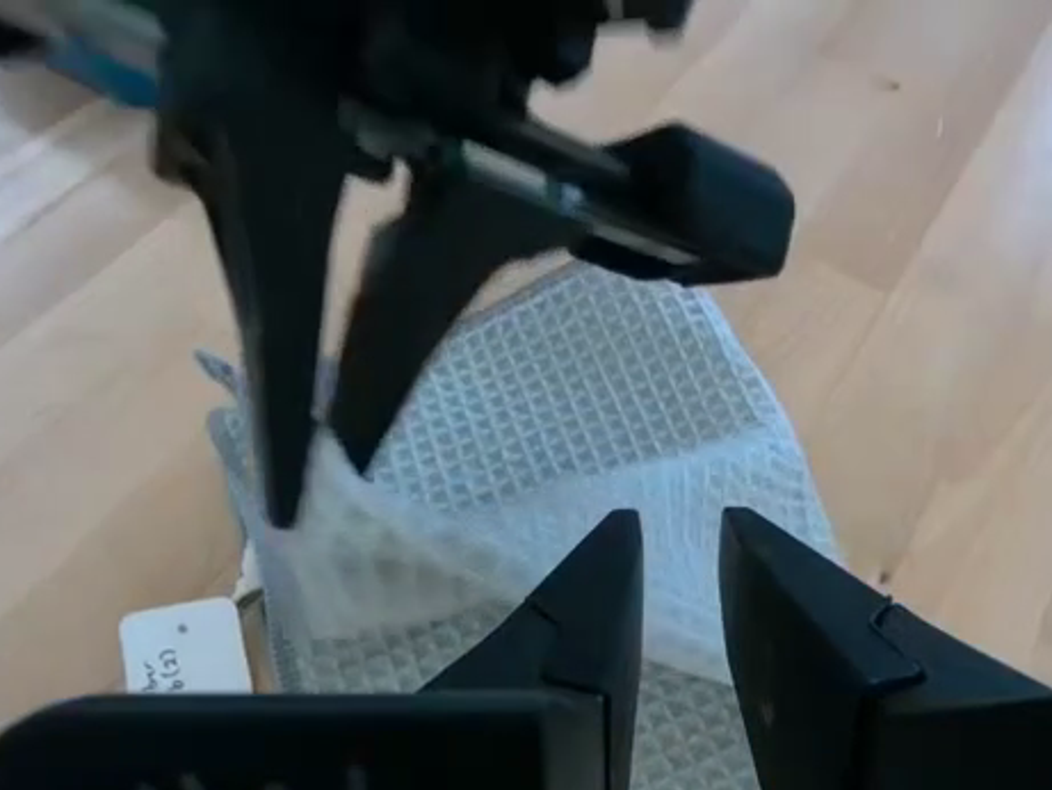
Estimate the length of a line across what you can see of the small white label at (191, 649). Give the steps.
Physical size ≈ 3.6 cm
Edges: (125, 658), (242, 643)
Size in pixels = √((242 - 125)² + (658 - 643)²) = 118 px
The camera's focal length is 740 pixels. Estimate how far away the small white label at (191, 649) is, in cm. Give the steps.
Depth = focal length · physical size / size in pixels = 740 · 3.6 / 118 = 22.6 cm
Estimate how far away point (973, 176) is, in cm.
33.5
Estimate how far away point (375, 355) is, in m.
0.148
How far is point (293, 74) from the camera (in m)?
0.125
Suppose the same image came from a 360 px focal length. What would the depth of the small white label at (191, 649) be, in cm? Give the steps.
Depth = focal length · physical size / size in pixels = 360 · 3.6 / 118 = 11.0 cm
